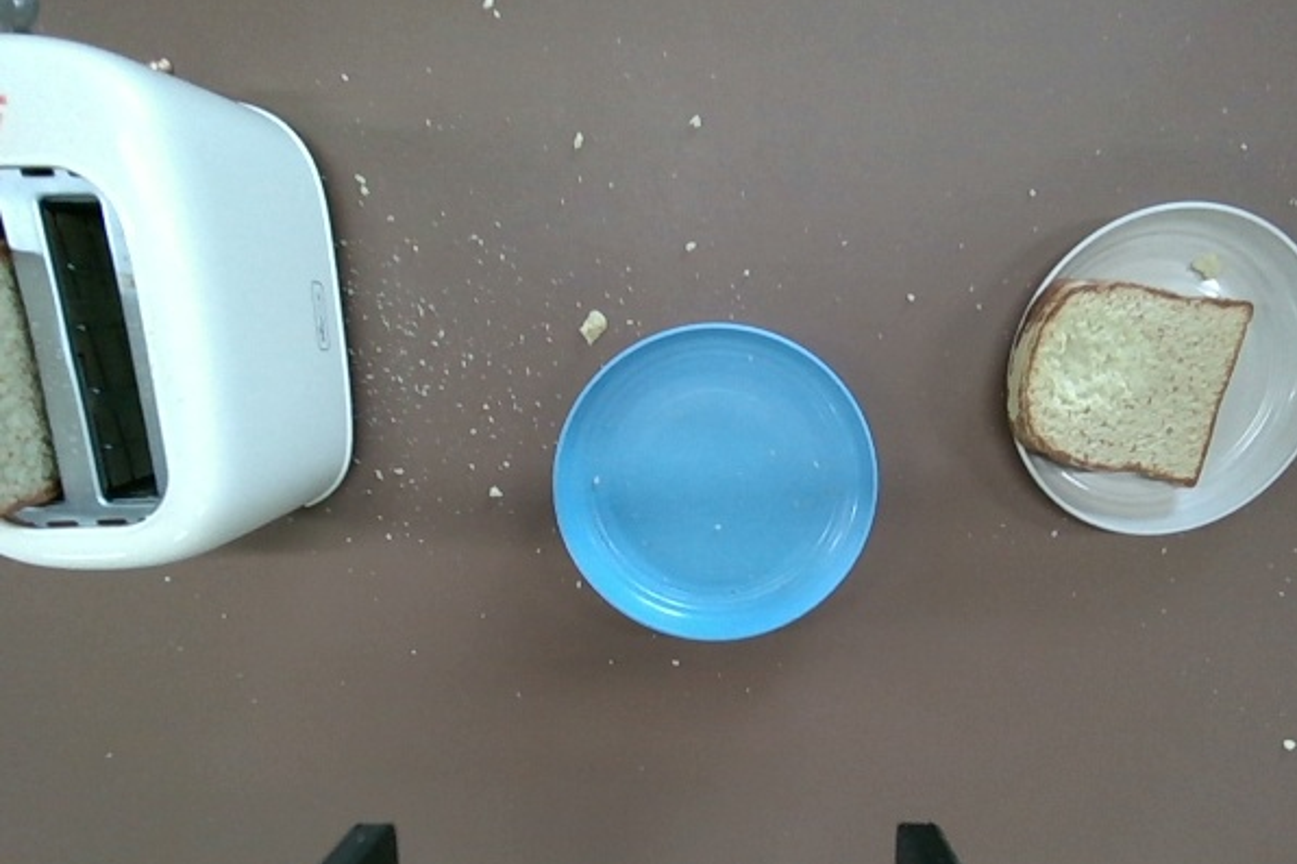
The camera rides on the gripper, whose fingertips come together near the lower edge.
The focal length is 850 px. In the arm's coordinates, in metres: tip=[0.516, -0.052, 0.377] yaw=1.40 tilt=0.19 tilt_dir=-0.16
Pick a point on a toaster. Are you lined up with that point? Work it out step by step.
Toaster: pixel (166, 231)
Going straight down, the gripper lands at: (684, 454)
Gap right in the image: about -0.207 m
Gap up in the image: about 0.130 m
Image right, in the arm's axes = (cos(yaw), sin(yaw)) = (cos(1.40), sin(1.40)) = (0.170, 0.985)
Image up, in the arm's axes = (-sin(yaw), cos(yaw)) = (-0.985, 0.170)
Move = gap right * image right + gap up * image up = -0.207 * (0.170, 0.985) + 0.130 * (-0.985, 0.170) = (-0.163, -0.182) m
Target = tip + move = (0.516, -0.052) + (-0.163, -0.182) = (0.353, -0.234) m
Length of the move = sqrt((-0.163)^2 + (-0.182)^2) = 0.244 m
Lined up (within 0.02 m)? 0.244 >= 0.02, so no
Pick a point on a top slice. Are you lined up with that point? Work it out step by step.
Top slice: pixel (1119, 373)
Going straight down, the gripper lands at: (684, 454)
Gap right in the image: about 0.257 m
Gap up in the image: about 0.048 m
Image right, in the arm's axes = (cos(yaw), sin(yaw)) = (cos(1.40), sin(1.40)) = (0.170, 0.985)
Image up, in the arm's axes = (-sin(yaw), cos(yaw)) = (-0.985, 0.170)
Move = gap right * image right + gap up * image up = 0.257 * (0.170, 0.985) + 0.048 * (-0.985, 0.170) = (-0.004, 0.261) m
Target = tip + move = (0.516, -0.052) + (-0.004, 0.261) = (0.512, 0.209) m
Length of the move = sqrt((-0.004)^2 + 0.261^2) = 0.261 m
Lined up (within 0.02 m)? 0.261 >= 0.02, so no
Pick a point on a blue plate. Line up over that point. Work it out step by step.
Blue plate: pixel (712, 482)
Going straight down, the gripper lands at: (684, 454)
Gap right in the image: about 0.018 m
Gap up in the image: about -0.018 m
Image right, in the arm's axes = (cos(yaw), sin(yaw)) = (cos(1.40), sin(1.40)) = (0.170, 0.985)
Image up, in the arm's axes = (-sin(yaw), cos(yaw)) = (-0.985, 0.170)
Move = gap right * image right + gap up * image up = 0.018 * (0.170, 0.985) + (-0.018) * (-0.985, 0.170) = (0.021, 0.015) m
Target = tip + move = (0.516, -0.052) + (0.021, 0.015) = (0.537, -0.037) m
Length of the move = sqrt(0.021^2 + 0.015^2) = 0.026 m
Lined up to begin with (within 0.02 m)? 0.026 >= 0.02, so no
